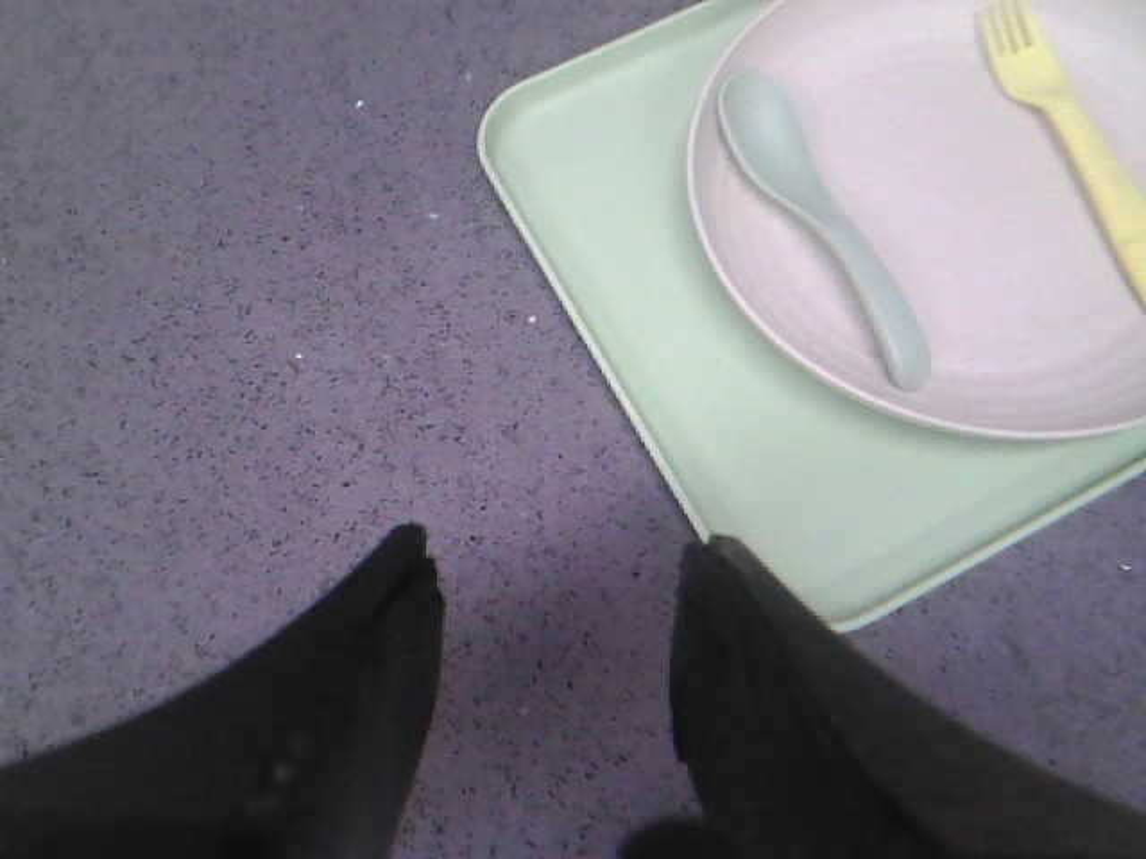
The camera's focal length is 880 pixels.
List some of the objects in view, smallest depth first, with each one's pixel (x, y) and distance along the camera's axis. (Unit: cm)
light green tray: [858, 510]; 30.8 cm
pink plate: [971, 199]; 35.9 cm
light green spoon: [760, 124]; 36.3 cm
yellow fork: [1026, 68]; 38.3 cm

